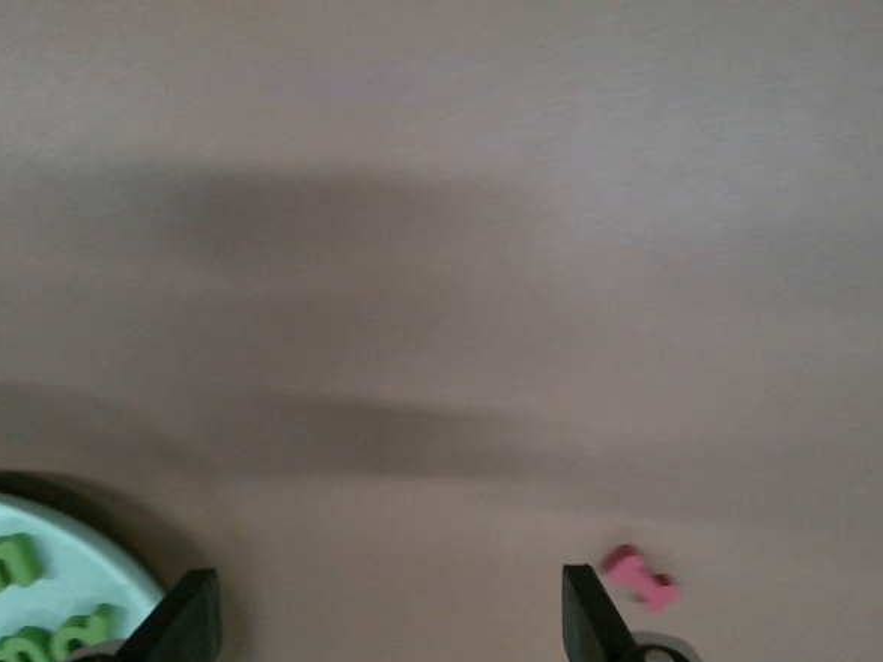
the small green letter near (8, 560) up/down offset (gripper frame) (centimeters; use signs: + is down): 3.7
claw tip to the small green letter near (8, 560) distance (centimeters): 19.9
